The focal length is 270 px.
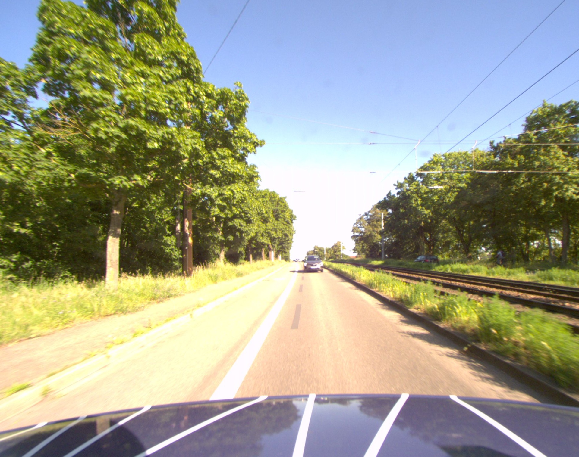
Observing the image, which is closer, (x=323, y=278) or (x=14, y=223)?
(x=14, y=223)

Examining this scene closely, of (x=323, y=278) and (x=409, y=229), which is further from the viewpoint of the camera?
(x=409, y=229)

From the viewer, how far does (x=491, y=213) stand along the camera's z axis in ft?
80.9

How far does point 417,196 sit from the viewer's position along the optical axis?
3830cm

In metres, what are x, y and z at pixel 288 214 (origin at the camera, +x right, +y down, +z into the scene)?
(0.09, -2.11, 43.04)

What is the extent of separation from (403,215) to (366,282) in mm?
35220

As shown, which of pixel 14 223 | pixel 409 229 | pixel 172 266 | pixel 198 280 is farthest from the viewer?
pixel 409 229

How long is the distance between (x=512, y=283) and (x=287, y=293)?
11005mm

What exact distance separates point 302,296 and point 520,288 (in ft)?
31.4

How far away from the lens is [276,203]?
144ft

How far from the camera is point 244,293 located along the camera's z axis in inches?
505

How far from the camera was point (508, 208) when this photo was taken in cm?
2107

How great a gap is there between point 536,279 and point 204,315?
47.0 ft

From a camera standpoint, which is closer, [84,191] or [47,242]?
[84,191]

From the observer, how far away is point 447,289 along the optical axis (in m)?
10.9

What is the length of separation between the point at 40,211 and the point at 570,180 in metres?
27.1

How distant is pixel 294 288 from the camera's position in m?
13.8

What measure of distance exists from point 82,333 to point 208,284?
8.50 m

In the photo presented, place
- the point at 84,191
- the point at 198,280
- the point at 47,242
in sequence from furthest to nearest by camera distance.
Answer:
the point at 47,242 > the point at 198,280 > the point at 84,191

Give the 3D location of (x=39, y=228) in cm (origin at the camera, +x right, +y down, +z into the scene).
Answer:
(-1015, 10, 1229)

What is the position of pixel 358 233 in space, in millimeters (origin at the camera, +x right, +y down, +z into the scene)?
(18127, 1381, 68932)

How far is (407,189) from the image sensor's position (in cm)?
4111

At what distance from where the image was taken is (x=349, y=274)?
16.4m
